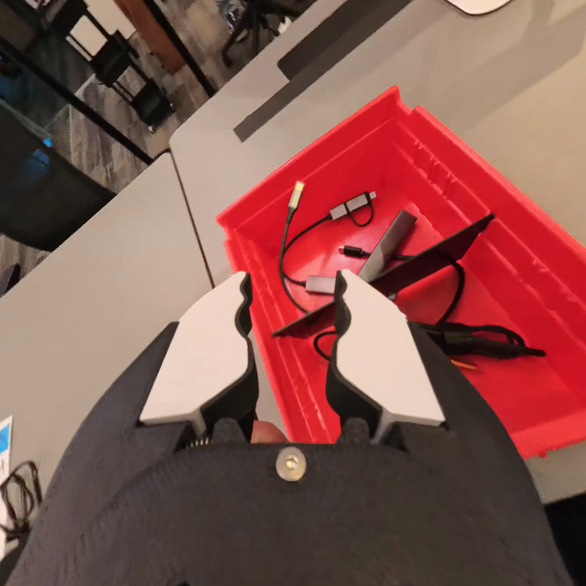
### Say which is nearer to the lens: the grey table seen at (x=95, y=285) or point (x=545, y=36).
point (x=545, y=36)

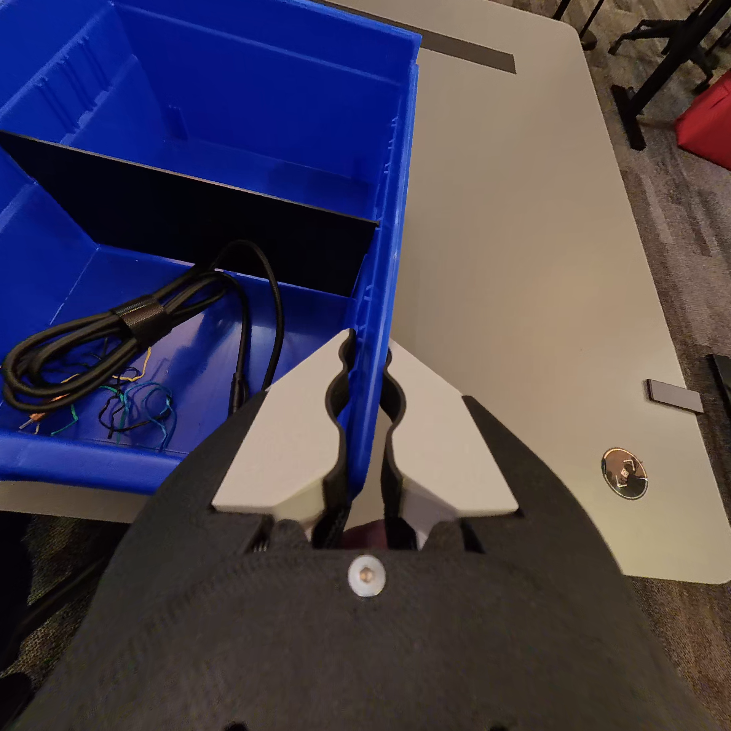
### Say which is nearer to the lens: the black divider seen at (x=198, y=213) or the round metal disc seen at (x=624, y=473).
the black divider

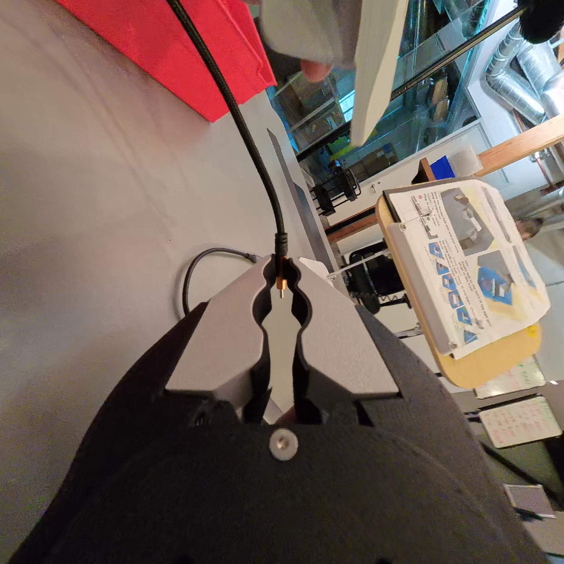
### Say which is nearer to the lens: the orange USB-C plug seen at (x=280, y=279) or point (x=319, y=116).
the orange USB-C plug seen at (x=280, y=279)

